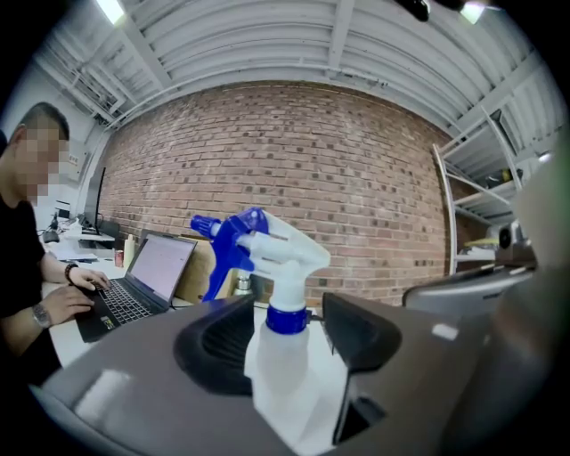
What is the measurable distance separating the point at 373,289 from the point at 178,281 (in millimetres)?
894

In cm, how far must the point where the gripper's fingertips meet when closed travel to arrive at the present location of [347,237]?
64.6

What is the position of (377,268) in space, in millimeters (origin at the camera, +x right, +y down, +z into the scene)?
(503, 227, 649)

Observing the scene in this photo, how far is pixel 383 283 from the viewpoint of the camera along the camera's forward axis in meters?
0.636

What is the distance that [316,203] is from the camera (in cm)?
69.9

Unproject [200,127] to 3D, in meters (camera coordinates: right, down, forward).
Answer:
(-0.660, -0.772, 0.789)

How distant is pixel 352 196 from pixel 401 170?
48.3 centimetres

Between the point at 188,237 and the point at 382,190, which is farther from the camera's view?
the point at 382,190

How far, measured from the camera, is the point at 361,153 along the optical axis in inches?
29.15

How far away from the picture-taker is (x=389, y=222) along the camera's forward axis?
2.239 ft

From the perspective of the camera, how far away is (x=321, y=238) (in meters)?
0.675

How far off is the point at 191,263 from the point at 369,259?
842 mm

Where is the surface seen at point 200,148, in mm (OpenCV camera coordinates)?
(-596, -555, 762)

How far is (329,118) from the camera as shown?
0.780 metres

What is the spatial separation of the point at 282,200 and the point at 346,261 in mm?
461

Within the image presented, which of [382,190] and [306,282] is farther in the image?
[382,190]

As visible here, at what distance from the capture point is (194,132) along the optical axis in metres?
0.785

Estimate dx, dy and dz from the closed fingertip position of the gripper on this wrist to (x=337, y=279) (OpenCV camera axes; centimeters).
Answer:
(25.8, 21.3, 53.6)

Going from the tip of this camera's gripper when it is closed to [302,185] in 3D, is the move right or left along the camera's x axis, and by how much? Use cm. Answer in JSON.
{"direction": "right", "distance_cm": 7.8}

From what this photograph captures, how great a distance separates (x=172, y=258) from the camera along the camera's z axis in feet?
1.268

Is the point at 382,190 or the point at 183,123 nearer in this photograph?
the point at 382,190

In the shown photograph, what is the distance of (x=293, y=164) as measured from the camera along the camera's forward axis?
2.397 ft

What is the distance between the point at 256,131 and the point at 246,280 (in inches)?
34.94

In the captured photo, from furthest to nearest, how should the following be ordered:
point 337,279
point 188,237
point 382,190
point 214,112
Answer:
point 214,112
point 382,190
point 337,279
point 188,237

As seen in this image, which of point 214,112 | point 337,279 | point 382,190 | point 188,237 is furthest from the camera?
point 214,112

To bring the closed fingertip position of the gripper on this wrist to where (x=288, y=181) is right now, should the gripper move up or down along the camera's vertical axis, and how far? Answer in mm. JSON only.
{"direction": "up", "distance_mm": 311}

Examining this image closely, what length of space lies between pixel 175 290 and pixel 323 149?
98.7cm
